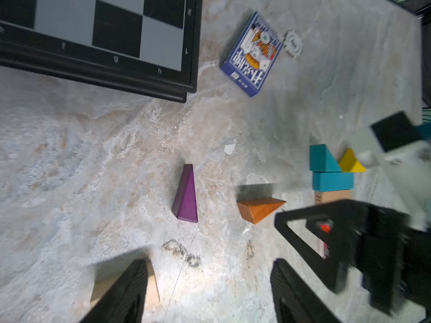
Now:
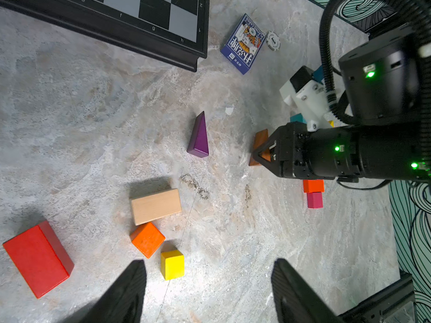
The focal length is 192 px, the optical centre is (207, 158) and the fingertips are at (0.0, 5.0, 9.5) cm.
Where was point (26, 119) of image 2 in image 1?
out of view
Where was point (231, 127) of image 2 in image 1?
[231, 171]
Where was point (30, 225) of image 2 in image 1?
out of view
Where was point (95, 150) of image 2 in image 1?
[46, 229]
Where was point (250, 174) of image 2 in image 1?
[254, 227]
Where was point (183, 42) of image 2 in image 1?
[161, 74]
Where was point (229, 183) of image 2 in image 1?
[226, 242]
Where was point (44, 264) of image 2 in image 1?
out of view
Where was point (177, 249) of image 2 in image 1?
out of view
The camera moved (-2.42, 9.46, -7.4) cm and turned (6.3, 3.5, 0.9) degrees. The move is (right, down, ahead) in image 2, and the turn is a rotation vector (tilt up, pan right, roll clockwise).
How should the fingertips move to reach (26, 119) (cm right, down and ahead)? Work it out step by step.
Same point in image 1: out of view, so can't triangulate
Depth by eye ≈ 21.3 cm
Right of the camera ≈ -20.1 cm
Down from the camera ≈ -4.1 cm
From the fingertips = (right, down, depth) − fingertips = (-20.1, -4.1, 21.3) − (0.0, 5.0, 9.5) = (-20.1, -9.1, 11.8) cm
Would closing now pinch that exact spot? no
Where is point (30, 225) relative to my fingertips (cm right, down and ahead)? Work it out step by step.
Same point in image 1: out of view, so can't triangulate
Depth by eye ≈ 20.5 cm
Right of the camera ≈ -18.9 cm
Down from the camera ≈ 6.7 cm
From the fingertips = (right, down, depth) − fingertips = (-18.9, 6.7, 20.5) − (0.0, 5.0, 9.5) = (-18.9, 1.7, 11.0) cm
Would closing now pinch that exact spot? no
